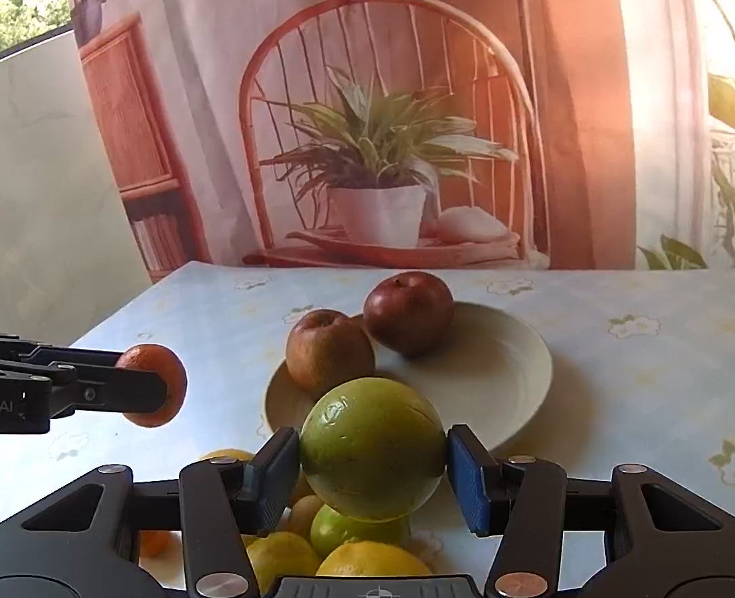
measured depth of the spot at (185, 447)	348 mm
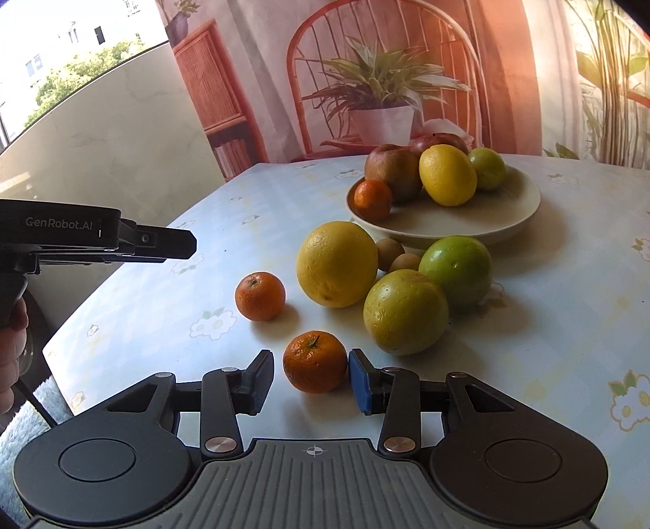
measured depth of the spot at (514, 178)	253 mm
